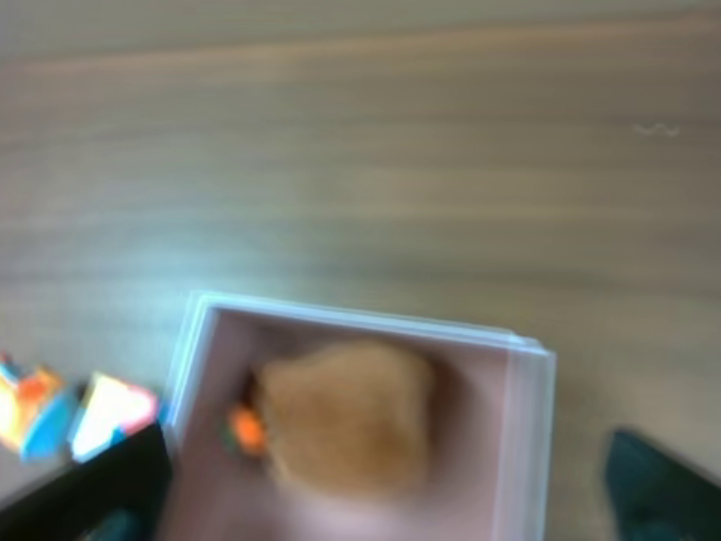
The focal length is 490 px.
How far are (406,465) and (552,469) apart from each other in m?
0.105

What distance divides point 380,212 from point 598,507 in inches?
10.01

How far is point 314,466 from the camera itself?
27.9 centimetres

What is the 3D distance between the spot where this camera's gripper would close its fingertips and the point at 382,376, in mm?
189

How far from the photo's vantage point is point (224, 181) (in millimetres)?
437

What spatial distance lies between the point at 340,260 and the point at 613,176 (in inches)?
8.63

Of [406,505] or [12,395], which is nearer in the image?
[406,505]

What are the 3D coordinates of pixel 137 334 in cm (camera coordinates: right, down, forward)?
(-18.1, 5.2, 40.7)

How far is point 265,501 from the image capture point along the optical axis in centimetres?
34.0

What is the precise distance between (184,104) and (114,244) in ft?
0.488

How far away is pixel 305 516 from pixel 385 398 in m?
0.117

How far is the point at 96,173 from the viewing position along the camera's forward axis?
0.472 meters

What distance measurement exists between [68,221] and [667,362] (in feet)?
1.664

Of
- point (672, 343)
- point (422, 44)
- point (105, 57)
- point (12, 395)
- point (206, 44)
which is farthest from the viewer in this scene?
point (105, 57)

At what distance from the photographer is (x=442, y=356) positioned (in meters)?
0.342

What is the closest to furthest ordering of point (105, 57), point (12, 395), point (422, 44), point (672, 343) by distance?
point (672, 343) → point (12, 395) → point (422, 44) → point (105, 57)

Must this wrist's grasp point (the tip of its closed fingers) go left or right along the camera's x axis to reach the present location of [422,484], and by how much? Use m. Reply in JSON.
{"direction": "right", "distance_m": 0.037}

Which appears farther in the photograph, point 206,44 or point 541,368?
point 206,44

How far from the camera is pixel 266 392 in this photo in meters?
0.288

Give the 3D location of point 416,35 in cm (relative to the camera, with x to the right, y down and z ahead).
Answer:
(5.2, -21.4, 43.9)

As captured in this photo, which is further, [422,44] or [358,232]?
[422,44]

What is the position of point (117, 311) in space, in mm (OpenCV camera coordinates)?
(-202, 35, 418)

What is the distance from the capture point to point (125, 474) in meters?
0.078

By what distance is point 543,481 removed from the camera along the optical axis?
306mm

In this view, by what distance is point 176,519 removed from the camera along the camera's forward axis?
29.3 cm

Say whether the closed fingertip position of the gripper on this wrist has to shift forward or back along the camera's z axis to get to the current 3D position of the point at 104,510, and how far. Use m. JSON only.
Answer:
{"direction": "back", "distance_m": 0.021}

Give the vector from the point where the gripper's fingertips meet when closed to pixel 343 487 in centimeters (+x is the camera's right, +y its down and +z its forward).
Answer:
(-1.4, 9.1, 18.7)
